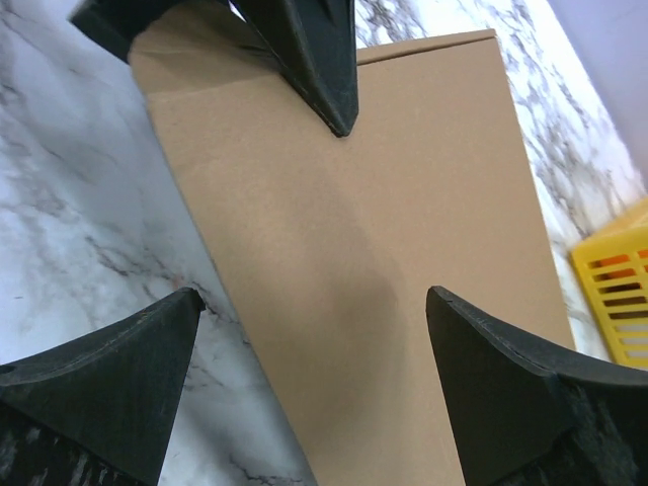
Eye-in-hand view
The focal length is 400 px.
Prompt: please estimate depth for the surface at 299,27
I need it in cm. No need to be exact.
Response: Approximately 11 centimeters.

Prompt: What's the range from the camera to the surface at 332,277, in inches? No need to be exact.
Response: 6 inches or so.

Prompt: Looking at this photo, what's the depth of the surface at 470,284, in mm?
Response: 195 millimeters from the camera.

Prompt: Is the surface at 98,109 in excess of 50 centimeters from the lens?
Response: No

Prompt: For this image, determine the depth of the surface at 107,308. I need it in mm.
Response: Somewhere near 218 millimeters.

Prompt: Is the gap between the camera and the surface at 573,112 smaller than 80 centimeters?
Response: Yes

